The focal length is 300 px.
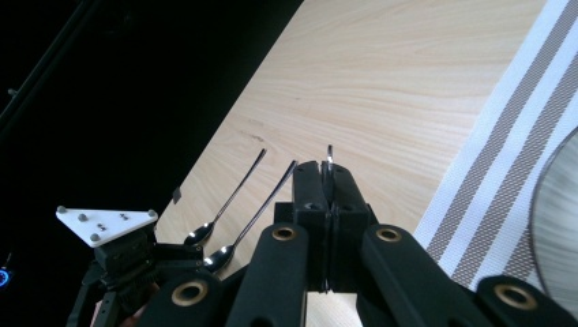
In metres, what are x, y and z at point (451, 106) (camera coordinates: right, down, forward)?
(0.139, -0.048, 0.251)

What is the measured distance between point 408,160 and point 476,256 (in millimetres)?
95

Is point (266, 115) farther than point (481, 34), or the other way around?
point (266, 115)

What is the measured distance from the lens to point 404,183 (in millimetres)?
248

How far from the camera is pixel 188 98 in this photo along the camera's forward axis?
1.11m

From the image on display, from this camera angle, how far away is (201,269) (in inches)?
12.87

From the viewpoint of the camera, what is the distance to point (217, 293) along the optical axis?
5.5cm

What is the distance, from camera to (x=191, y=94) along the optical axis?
1.11 metres

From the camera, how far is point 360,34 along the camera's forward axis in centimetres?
41.4

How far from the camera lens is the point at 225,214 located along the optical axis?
1.410ft

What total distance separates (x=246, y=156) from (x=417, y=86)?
275 mm

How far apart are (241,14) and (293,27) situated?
0.61m

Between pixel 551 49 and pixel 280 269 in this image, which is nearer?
pixel 280 269

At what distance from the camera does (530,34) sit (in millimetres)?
234

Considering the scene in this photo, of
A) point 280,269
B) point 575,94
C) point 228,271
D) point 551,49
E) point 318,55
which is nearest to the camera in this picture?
point 280,269

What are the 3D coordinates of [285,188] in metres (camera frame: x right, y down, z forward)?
(-0.004, 0.031, 0.359)

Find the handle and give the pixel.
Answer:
[330, 153]

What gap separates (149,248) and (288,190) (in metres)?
0.16
